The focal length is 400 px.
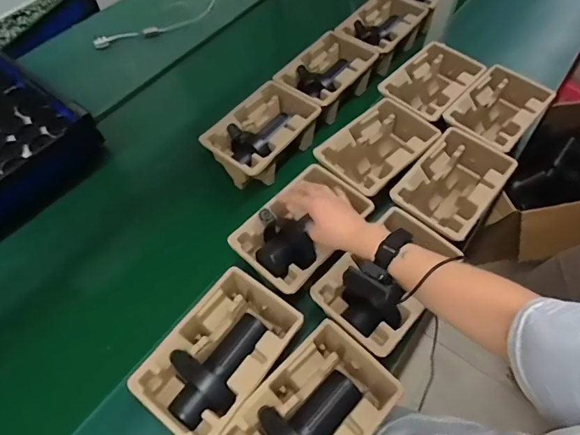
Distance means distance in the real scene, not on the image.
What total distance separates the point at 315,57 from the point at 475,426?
2.599 feet

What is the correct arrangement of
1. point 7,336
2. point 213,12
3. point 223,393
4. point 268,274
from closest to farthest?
point 223,393
point 268,274
point 7,336
point 213,12

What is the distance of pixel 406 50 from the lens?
1052 mm

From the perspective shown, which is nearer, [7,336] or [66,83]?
[7,336]

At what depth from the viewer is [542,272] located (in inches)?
47.13

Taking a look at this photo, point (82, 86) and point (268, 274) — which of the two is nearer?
point (268, 274)

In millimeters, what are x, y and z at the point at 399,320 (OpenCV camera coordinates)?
(169, 160, 627)

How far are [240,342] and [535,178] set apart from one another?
4.375 feet

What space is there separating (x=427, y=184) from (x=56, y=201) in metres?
0.749

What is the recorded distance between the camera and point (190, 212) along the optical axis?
3.214 ft

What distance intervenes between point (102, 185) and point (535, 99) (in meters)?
0.933

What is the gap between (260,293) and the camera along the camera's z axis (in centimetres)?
64.1

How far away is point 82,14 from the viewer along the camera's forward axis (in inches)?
50.25

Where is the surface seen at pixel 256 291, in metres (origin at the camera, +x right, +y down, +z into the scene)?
(-0.054, 0.118, 0.645)

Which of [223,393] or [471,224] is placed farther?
[471,224]

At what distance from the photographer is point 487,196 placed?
717mm

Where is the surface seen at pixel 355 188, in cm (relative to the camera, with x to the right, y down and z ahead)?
(11.8, -5.2, 72.2)

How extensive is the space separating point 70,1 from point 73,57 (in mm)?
360

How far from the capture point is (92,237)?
86.3cm

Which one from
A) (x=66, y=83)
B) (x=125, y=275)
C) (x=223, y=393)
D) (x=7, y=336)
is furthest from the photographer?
(x=66, y=83)

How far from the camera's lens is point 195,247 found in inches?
37.86

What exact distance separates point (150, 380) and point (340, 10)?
1.757 meters

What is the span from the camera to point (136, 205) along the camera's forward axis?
933 millimetres
